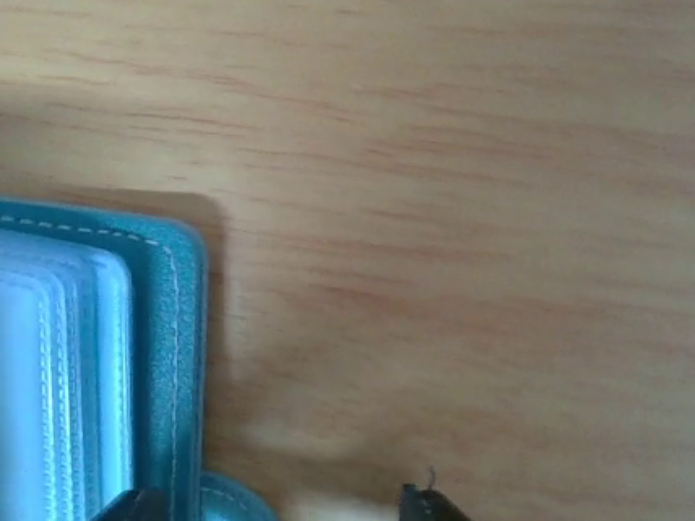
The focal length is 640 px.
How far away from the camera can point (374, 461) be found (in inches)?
3.80

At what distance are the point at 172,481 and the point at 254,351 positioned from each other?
2.3 centimetres

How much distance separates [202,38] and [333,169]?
0.02m

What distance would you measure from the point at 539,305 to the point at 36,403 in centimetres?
6.8

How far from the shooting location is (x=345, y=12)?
0.08 meters

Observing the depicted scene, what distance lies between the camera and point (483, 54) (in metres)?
0.08

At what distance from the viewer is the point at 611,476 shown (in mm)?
93

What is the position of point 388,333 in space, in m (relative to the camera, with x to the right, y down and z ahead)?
(0.006, 0.010, 0.091)

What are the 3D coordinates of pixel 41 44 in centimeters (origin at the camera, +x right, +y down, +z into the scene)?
(-4.1, -2.9, 8.4)

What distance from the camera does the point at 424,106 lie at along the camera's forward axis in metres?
0.08

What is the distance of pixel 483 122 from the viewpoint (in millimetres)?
82

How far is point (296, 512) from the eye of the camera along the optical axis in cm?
10.0

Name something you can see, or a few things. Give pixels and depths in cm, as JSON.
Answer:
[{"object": "holder", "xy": [161, 353], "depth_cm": 8.8}]

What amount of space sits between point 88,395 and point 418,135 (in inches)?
2.18

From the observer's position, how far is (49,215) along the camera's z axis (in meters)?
0.09
